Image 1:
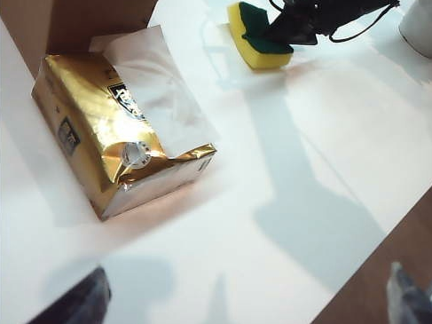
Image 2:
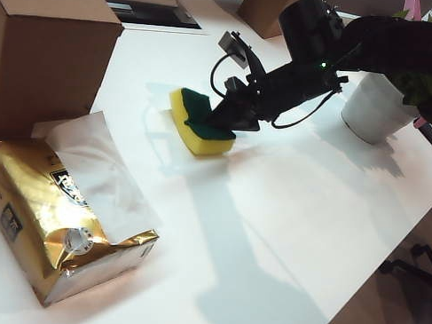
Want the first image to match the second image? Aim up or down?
up
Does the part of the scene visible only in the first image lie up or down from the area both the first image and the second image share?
down
